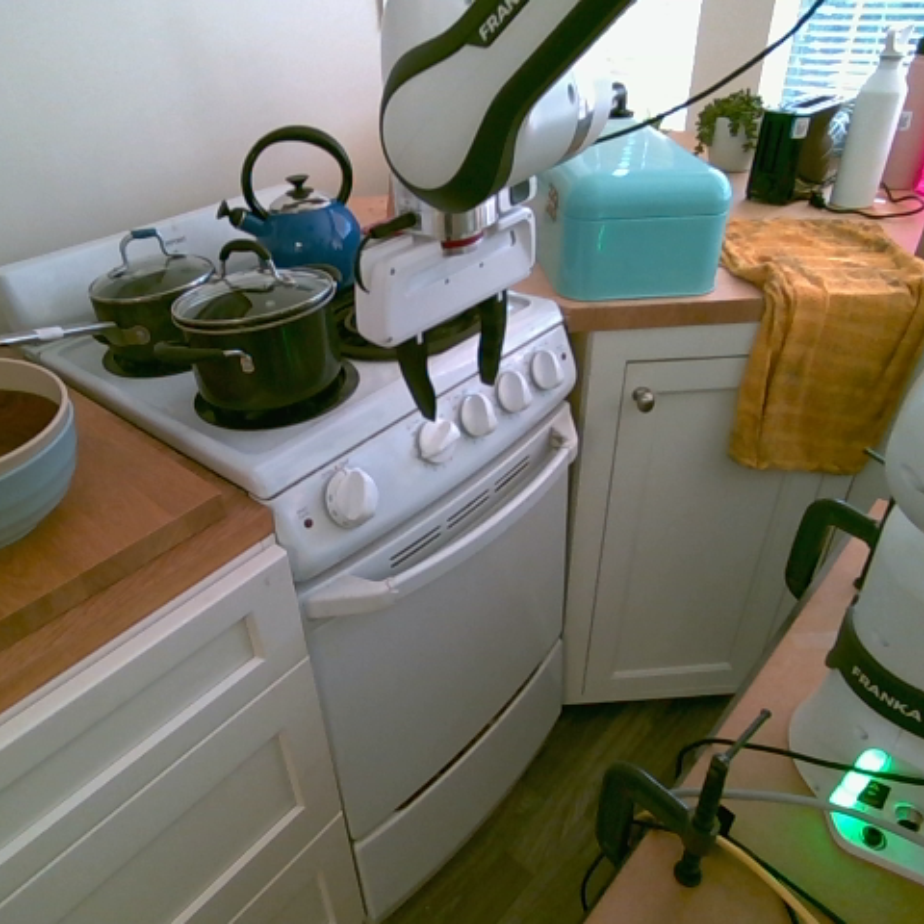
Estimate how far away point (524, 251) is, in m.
0.714
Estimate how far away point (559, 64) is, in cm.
41.6
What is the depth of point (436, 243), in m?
0.634
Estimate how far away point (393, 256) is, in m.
0.609
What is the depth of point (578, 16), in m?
0.395
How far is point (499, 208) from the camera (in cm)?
63.8
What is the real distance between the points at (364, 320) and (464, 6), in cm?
23.8
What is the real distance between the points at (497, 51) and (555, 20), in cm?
3.6
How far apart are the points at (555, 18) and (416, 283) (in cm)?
26.1
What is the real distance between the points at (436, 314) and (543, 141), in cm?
19.5
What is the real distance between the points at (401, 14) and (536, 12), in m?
0.176
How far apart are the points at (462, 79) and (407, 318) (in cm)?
22.5
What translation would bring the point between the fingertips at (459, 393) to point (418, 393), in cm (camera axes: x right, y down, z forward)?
-4.1, 0.4, -3.9
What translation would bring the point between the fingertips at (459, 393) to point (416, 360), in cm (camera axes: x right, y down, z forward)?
-4.4, -2.3, -7.3
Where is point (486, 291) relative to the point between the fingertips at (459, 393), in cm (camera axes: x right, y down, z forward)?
2.0, -8.8, -5.5
